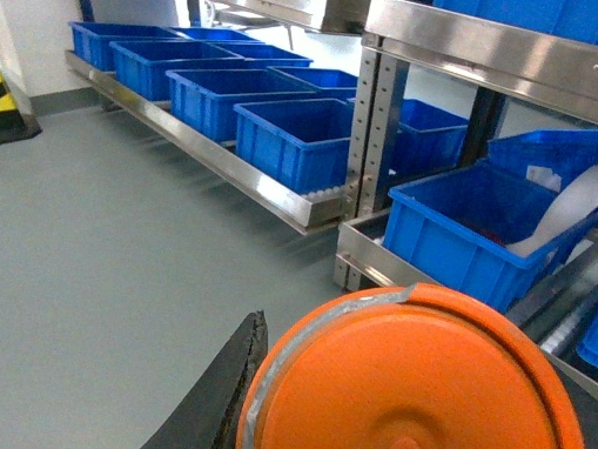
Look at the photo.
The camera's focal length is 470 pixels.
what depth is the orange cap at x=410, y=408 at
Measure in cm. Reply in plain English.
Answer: Measured from the camera, the orange cap at x=410, y=408 is 6.3 centimetres away.
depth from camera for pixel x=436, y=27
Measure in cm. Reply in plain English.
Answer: Pixel x=436, y=27 sits 87.4 centimetres from the camera.
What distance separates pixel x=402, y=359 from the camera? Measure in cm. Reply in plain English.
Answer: The camera sees pixel x=402, y=359 at a depth of 6.3 centimetres.
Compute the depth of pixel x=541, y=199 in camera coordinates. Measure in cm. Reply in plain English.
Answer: Seen from the camera, pixel x=541, y=199 lies at a depth of 132.6 centimetres.
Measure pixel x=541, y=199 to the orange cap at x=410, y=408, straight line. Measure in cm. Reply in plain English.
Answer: Measured in 3D, the distance from pixel x=541, y=199 to the orange cap at x=410, y=408 is 143.4 centimetres.
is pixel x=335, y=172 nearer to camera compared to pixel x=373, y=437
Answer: no
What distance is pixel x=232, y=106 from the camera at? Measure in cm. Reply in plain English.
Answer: In this image, the depth of pixel x=232, y=106 is roughly 164.2 centimetres.
